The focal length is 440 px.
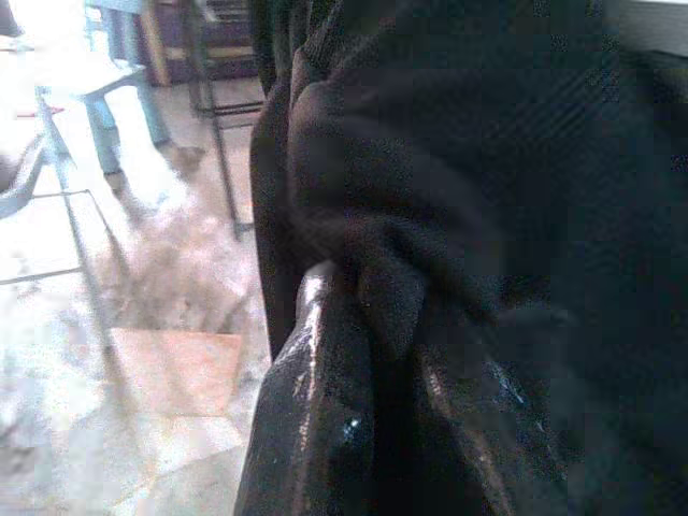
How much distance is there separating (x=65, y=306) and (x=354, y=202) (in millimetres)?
1135

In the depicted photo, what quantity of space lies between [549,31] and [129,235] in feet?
4.196

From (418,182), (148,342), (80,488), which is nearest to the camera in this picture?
(418,182)

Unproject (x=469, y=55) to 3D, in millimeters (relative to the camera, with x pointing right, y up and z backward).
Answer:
(21, 35, -74)

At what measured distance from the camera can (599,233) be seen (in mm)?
86

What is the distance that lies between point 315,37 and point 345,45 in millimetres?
17

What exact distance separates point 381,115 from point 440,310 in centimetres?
3.6

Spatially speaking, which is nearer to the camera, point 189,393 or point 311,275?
point 311,275

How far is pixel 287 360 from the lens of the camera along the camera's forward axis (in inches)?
2.44

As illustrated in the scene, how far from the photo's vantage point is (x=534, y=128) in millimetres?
76

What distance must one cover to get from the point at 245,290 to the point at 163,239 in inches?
11.97

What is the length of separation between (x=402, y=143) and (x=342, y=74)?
0.022m

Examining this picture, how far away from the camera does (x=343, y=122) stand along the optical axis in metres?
0.081

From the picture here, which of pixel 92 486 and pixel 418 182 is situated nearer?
pixel 418 182

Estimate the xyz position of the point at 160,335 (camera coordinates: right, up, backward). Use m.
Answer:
(-0.411, -0.174, -0.961)

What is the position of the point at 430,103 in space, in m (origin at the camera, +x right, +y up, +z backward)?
(0.015, 0.027, -0.076)

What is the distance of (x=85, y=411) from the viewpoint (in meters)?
0.832

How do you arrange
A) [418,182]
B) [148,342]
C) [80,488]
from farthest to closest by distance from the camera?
1. [148,342]
2. [80,488]
3. [418,182]

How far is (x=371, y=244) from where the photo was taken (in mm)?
68

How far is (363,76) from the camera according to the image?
3.23 inches

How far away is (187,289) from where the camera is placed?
3.474ft

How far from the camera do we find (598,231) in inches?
3.39

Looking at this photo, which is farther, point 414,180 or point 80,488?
point 80,488
